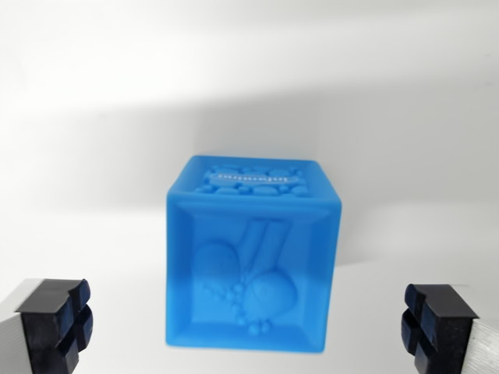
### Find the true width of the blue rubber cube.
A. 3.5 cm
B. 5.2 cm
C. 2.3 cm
B

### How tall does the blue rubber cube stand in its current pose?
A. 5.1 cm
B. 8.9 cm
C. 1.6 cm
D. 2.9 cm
A

